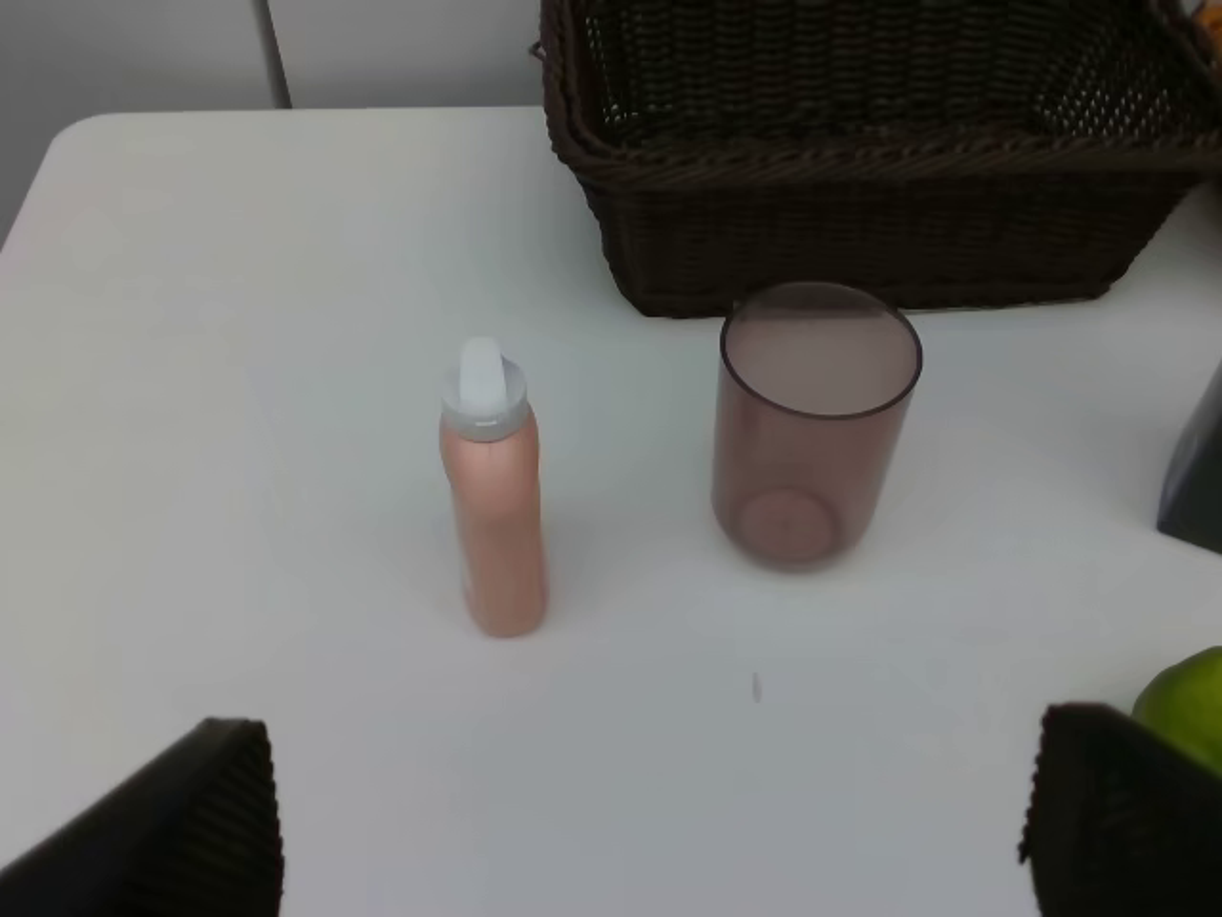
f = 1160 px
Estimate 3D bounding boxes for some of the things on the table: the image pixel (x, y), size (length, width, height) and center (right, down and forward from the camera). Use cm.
- pink bottle: [489, 432]; [4.2, 3.1, 11.5]; [-4.0, 1.7, 40.8] cm
- brown translucent cup: [818, 381]; [6.7, 6.5, 10.0]; [7.3, -0.6, 43.8] cm

